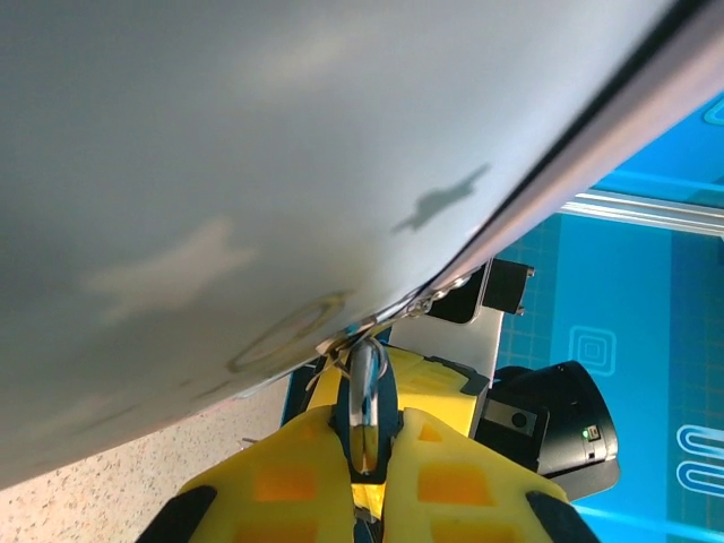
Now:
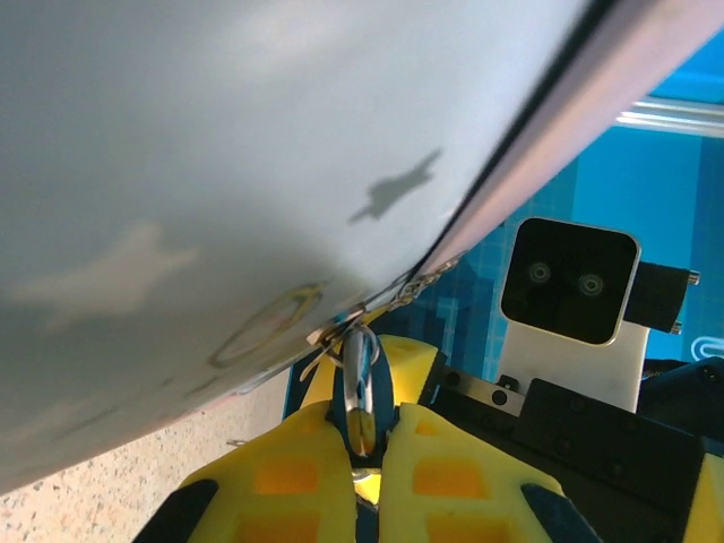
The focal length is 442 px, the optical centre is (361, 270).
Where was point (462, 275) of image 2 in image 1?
hidden
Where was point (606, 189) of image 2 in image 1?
[587, 276]
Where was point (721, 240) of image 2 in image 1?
[696, 328]
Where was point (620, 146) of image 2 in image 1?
[597, 236]
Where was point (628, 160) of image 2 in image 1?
[605, 249]
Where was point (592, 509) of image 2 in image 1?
out of view
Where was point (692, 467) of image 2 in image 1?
out of view
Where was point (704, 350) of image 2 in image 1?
[689, 438]
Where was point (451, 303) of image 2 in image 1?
hidden
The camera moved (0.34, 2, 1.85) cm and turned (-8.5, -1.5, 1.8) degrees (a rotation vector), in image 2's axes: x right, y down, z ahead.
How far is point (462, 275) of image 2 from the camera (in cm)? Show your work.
In image 1: hidden, so can't triangulate
Depth ≈ 72.2 cm
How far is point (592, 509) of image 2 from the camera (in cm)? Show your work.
In image 1: out of view, so can't triangulate
Depth ≈ 14.2 cm
